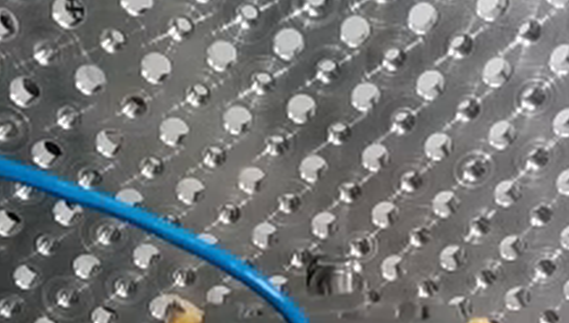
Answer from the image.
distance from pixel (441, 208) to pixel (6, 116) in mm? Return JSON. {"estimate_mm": 139}
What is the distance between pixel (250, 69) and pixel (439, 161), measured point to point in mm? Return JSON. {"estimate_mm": 66}
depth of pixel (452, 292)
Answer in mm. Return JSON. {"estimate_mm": 265}
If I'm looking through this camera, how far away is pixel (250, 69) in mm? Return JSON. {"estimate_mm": 240}
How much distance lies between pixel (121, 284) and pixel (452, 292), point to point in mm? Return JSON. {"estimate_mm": 113}
